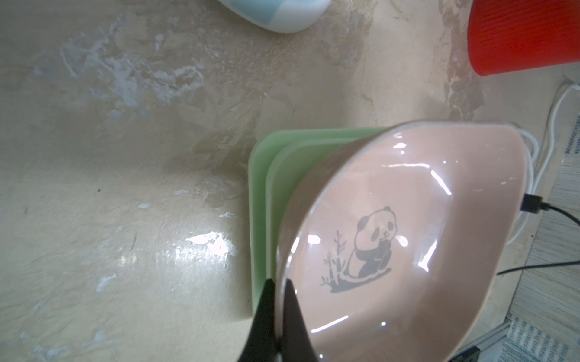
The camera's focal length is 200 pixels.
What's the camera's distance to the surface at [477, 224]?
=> 12.4 cm
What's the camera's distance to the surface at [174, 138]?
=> 12.9 cm
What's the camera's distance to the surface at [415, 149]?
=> 10.7 cm
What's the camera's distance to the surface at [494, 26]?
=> 21.8 cm
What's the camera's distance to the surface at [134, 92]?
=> 11.6 cm
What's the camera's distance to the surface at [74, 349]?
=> 12.7 cm
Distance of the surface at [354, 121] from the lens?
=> 18.8 cm
